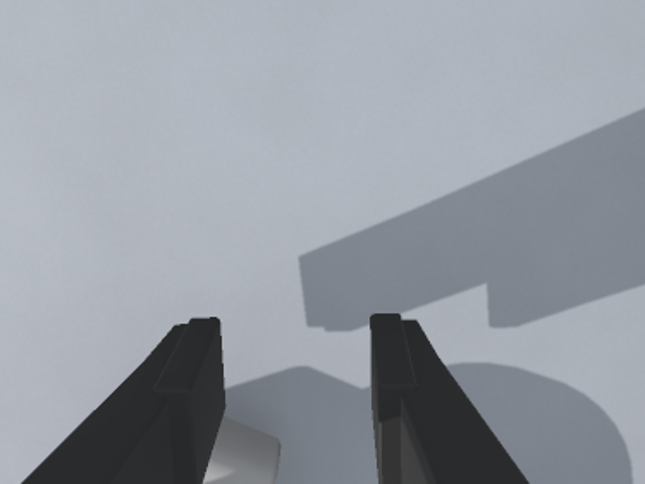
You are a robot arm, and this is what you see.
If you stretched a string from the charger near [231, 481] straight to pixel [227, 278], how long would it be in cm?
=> 4.3 cm
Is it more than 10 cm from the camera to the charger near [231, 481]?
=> yes
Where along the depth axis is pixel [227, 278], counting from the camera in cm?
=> 16.8 cm
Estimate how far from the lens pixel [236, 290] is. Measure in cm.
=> 16.9 cm
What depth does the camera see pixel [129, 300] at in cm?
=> 17.0 cm
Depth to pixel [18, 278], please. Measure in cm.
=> 16.9 cm
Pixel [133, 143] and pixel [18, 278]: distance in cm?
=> 4.1 cm
